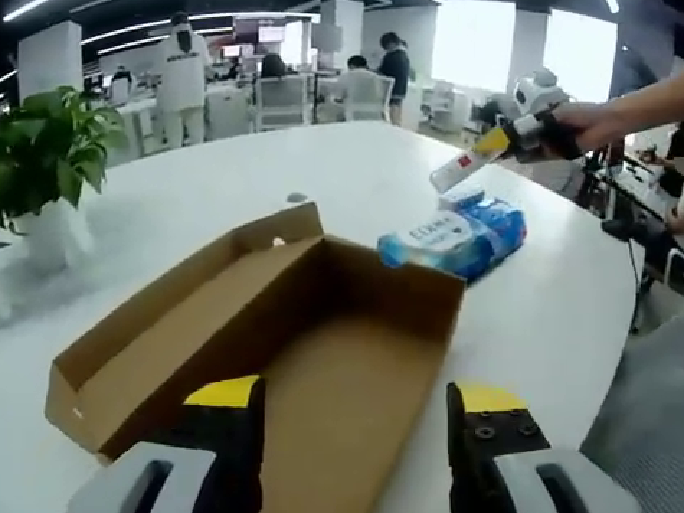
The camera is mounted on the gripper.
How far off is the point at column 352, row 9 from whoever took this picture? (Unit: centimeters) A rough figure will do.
I'd estimate 496cm.
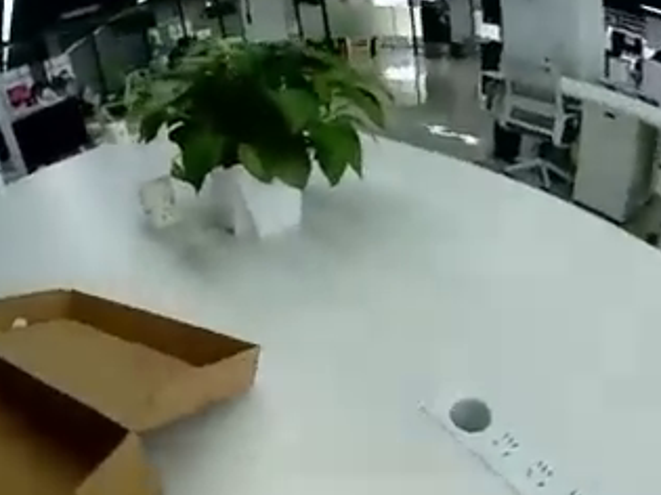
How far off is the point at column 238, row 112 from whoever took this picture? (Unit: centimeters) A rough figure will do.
I'd estimate 58cm.
